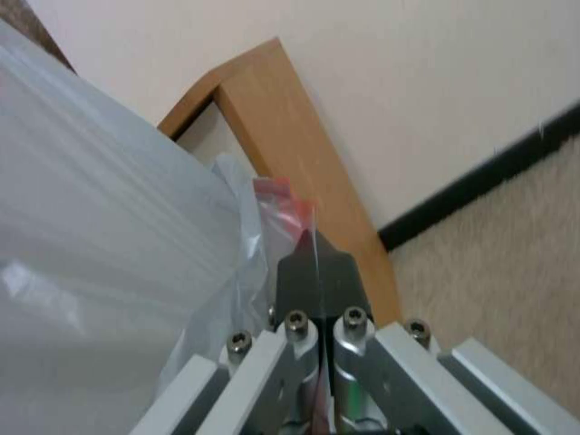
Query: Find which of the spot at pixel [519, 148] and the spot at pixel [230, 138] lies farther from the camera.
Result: the spot at pixel [519, 148]
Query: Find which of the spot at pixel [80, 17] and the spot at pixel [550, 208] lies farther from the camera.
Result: the spot at pixel [80, 17]
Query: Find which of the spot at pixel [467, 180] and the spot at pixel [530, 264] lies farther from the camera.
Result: the spot at pixel [467, 180]
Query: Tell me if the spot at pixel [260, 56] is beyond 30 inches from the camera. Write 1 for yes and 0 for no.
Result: 0
